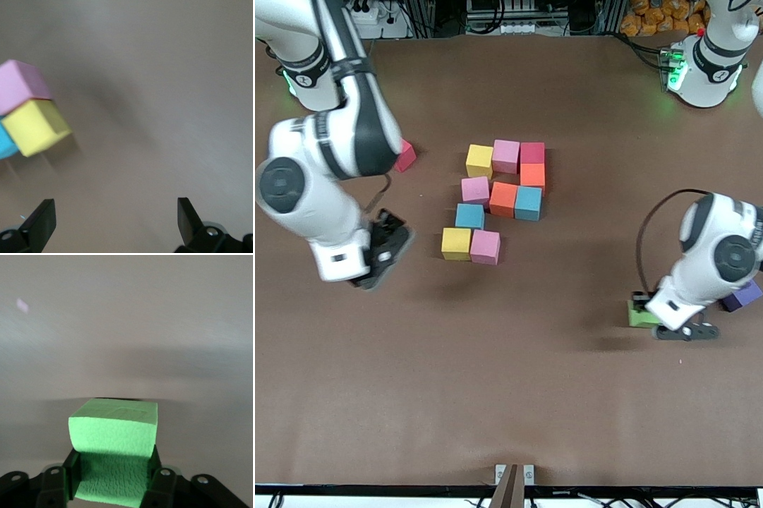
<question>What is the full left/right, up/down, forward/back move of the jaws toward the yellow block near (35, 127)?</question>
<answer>Left 12.7 centimeters / up 3.9 centimeters / forward 14.6 centimeters.</answer>
